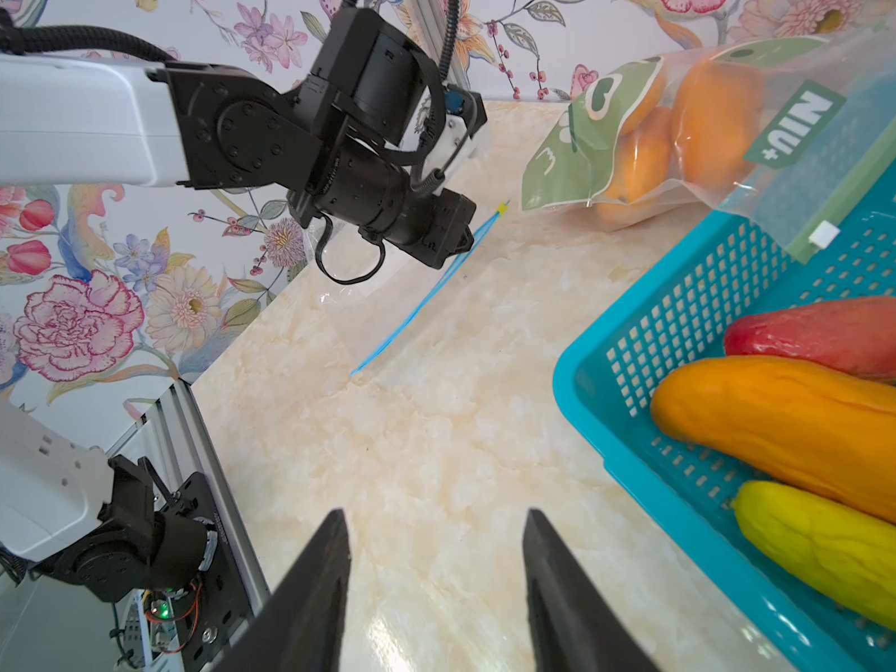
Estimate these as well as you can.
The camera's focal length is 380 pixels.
**Seen from the wrist camera, if the gripper carried a box over to the green zipper at (886, 158), which way would the gripper move, left or right?**
Right.

**To tow the green zipper at (886, 158) toward the nearer side edge of the picture, do you pull it left?**
No.

